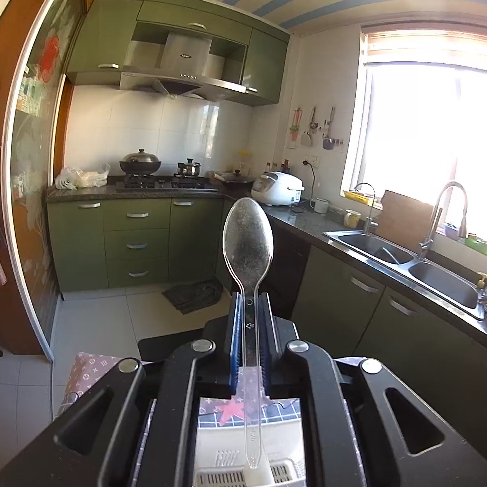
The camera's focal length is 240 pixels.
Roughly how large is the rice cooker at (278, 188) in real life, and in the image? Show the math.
Actual size ≈ 34.9 cm
Endpoints: (251, 188), (304, 188)
Size in pixels = 304 - 251 = 53 px
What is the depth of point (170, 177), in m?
1.86
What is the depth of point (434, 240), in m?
0.98
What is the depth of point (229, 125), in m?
2.08
